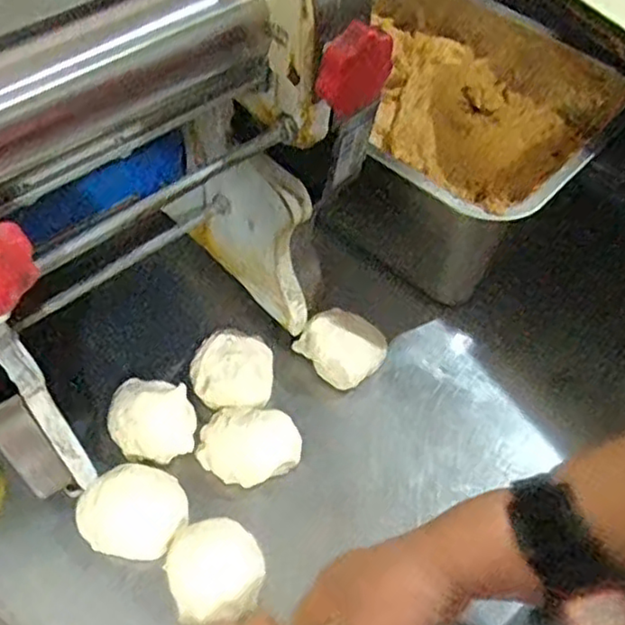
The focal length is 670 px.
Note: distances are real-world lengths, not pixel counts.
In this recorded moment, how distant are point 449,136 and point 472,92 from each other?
2.85 inches

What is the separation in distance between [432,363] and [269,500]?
0.640 feet

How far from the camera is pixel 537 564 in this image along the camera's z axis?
34.4cm

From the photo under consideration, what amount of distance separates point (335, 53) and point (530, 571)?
277 millimetres

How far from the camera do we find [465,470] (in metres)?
0.56

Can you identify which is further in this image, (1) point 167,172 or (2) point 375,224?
(2) point 375,224

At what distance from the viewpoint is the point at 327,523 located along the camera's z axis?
52.2 centimetres

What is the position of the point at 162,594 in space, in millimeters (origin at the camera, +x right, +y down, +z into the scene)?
(-107, 202, 474)

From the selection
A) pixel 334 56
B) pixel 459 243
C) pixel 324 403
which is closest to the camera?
pixel 334 56

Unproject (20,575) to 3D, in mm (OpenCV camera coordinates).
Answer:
(-214, 193, 485)

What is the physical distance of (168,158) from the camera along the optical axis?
0.52 metres

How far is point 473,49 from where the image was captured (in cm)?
70.3

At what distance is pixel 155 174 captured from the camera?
1.677 feet

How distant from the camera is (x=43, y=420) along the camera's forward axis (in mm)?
454

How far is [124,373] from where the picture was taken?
0.58 metres

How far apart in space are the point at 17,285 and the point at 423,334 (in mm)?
419

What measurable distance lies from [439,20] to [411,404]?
408mm

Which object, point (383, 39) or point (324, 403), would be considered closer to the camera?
point (383, 39)

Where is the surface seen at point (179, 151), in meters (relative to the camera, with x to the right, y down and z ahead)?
(-0.104, -0.125, 0.523)

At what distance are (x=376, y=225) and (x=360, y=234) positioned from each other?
1.8cm

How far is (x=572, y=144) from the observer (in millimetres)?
661

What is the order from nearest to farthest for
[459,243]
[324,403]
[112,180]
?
[112,180], [324,403], [459,243]

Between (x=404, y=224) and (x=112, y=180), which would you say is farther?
(x=404, y=224)
